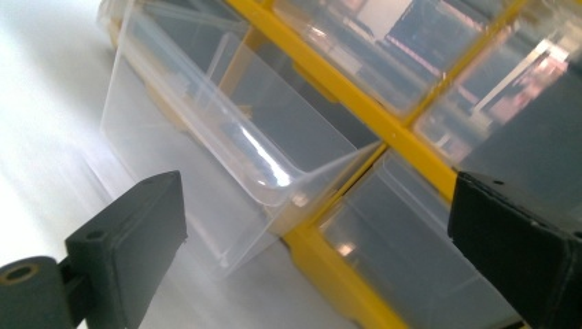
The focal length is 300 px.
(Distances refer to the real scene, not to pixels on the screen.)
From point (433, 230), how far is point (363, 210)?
4.3 centimetres

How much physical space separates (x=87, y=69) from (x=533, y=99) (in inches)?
11.91

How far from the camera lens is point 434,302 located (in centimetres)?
18.2

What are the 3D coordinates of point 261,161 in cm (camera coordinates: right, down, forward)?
(-1.0, -0.1, 10.2)

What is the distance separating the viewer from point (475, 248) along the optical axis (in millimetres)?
83

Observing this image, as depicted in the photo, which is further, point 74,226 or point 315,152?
point 315,152

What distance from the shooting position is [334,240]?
0.688ft

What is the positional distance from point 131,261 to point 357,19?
0.172 metres

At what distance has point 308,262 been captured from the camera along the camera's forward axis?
20.6 centimetres

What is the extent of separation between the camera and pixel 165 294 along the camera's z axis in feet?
0.494

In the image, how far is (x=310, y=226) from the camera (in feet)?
0.690

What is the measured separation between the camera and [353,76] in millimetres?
182

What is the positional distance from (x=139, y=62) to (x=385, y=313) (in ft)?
0.651

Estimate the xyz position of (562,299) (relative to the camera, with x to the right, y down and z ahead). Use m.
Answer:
(0.055, 0.028, 0.060)

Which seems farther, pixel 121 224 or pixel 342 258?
pixel 342 258

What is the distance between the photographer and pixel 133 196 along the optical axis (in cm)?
7.7

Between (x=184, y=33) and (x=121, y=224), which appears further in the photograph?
(x=184, y=33)
